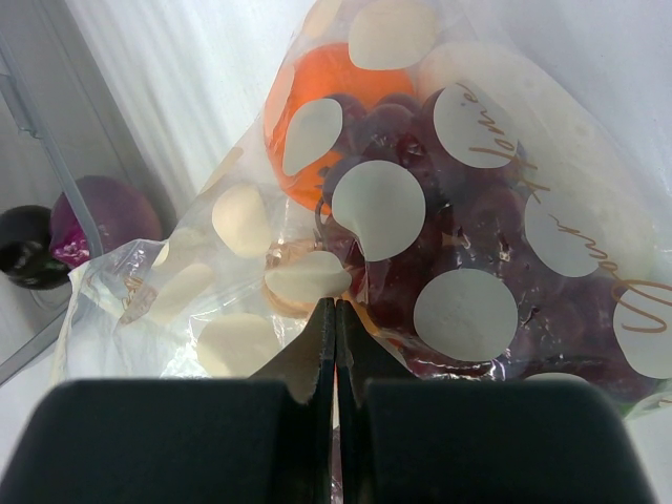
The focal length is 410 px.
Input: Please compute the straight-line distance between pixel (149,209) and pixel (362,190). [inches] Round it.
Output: 8 in.
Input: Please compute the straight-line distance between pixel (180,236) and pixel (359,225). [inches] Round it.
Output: 4 in.
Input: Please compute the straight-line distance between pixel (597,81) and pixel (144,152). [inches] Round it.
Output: 11 in.
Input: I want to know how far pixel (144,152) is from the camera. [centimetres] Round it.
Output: 31 cm.
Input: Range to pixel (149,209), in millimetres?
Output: 283 mm.
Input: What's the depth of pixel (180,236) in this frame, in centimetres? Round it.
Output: 18 cm.
